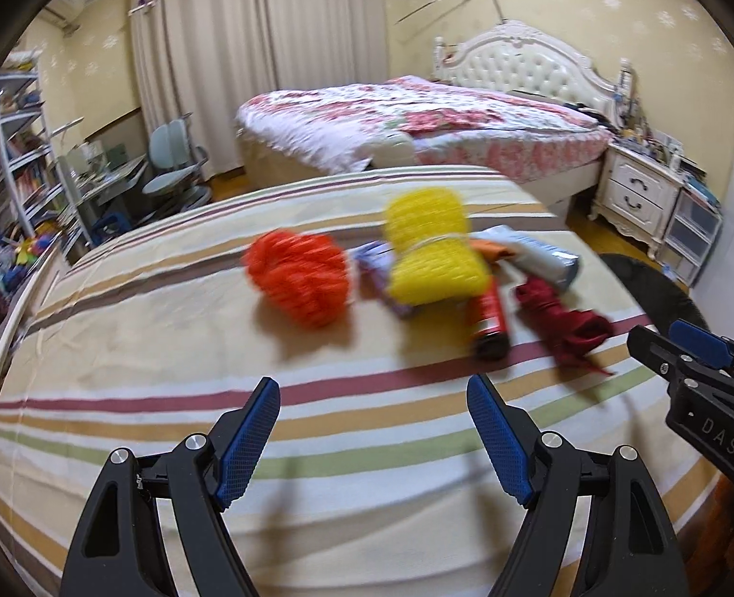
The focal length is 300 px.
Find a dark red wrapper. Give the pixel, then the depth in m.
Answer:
(567, 328), 0.135 m

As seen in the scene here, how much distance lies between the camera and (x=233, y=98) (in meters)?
1.986

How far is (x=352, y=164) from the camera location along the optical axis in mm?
584

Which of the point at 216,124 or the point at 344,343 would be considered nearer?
the point at 344,343

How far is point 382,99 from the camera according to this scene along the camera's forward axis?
1121 mm

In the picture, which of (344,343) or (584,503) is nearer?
(584,503)

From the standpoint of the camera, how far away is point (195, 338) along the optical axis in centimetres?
18.4

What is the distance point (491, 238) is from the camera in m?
0.222

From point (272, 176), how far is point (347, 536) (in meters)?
1.644

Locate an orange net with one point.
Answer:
(297, 282)

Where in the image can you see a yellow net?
[434, 249]

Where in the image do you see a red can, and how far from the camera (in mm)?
[489,318], 148 mm

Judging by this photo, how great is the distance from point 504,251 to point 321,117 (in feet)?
2.754

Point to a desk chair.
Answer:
[174, 159]

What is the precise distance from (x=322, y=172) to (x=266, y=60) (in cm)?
239.4

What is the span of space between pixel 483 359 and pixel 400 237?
0.081 m

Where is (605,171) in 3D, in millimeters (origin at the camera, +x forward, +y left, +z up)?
(1218, -1424, 776)

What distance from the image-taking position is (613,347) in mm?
146

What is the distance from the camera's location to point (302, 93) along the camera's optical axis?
5.371ft

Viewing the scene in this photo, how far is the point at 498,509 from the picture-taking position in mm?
94

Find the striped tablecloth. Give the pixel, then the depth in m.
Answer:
[176,367], 0.166 m

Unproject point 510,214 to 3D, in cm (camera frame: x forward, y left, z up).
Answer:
(27.5, -14.9, 8.9)

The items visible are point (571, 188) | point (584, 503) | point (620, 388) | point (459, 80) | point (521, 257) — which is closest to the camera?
point (584, 503)
